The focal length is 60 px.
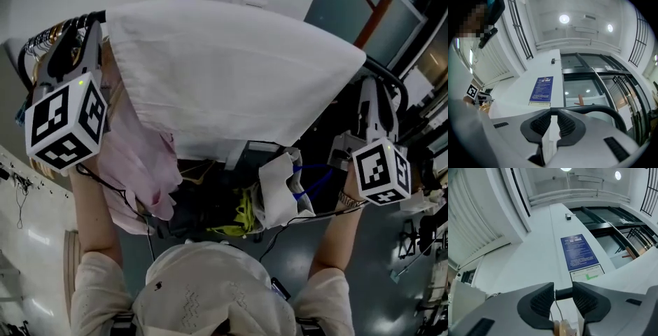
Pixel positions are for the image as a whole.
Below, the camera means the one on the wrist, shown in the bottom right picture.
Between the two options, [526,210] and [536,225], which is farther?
[526,210]

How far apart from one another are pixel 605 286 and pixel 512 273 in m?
0.96

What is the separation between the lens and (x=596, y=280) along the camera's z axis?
413mm

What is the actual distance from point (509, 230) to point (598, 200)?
3.89 meters

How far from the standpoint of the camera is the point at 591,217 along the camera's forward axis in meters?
1.92

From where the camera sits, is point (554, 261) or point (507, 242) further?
point (507, 242)

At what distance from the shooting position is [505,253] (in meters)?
0.98

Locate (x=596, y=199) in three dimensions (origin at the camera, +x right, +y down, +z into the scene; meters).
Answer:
(2.156, -2.755, 2.160)

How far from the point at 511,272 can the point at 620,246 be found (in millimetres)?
2065

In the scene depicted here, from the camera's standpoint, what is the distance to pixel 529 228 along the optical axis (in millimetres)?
1169

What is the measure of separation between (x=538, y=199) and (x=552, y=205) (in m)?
0.76

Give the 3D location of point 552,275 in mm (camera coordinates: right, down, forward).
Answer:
(-11, 210, 557)

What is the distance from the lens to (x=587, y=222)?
183.6 cm

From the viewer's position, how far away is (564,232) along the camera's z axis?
2.906 ft

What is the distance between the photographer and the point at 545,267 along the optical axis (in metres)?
0.62

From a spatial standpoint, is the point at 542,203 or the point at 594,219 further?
the point at 542,203

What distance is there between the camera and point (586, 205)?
239.8 centimetres
